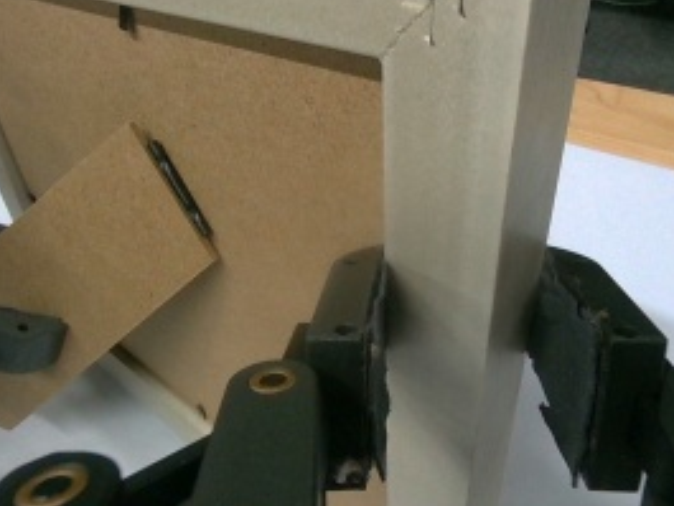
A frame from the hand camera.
Q1. How do the spot at [657, 311] and the spot at [512, 237] compare, which is closer to the camera?
A1. The closer one is the spot at [512, 237].

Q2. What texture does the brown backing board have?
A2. Fine, speckled fibreboard grain

Q3. Please tell me the depth of the spot at [64, 369] as seen from the camera.
A3. It's about 8.7 inches away.

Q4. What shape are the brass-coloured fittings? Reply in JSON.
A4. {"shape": "ring"}

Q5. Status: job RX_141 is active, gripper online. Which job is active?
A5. The active job is RX_141.

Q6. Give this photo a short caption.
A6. Gripper holding a picture frame's edge

